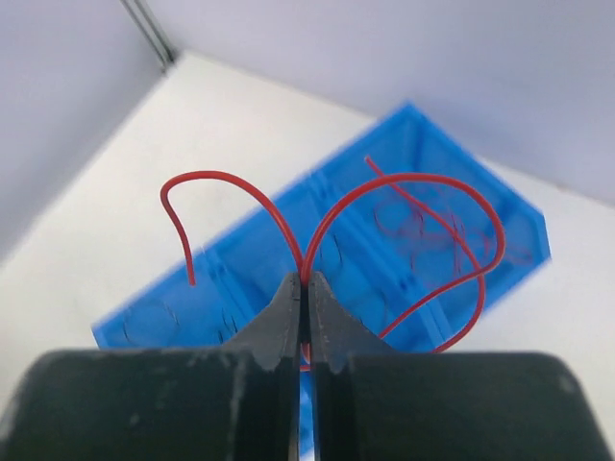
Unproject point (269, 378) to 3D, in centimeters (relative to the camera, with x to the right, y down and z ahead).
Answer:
(-0.4, 1.6, 4.3)

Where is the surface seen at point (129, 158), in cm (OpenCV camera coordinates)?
(-31.4, -13.4, 65.2)

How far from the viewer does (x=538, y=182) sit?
1.644 feet

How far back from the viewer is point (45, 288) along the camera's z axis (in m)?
0.581

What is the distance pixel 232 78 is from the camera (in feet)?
2.228

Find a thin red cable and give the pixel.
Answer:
(403, 181)

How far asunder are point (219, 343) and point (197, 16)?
0.531 m

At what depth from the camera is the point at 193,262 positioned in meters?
0.423

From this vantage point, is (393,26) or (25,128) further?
(25,128)

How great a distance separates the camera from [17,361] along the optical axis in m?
0.540

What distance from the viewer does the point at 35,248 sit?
615mm

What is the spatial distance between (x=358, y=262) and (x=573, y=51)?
0.298 meters

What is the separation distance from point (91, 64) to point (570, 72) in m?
0.731

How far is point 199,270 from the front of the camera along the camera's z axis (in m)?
0.428

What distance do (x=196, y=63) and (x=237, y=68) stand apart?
0.297 ft

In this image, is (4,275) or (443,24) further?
(4,275)

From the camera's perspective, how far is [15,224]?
0.680 metres

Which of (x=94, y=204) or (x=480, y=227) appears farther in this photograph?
(x=94, y=204)
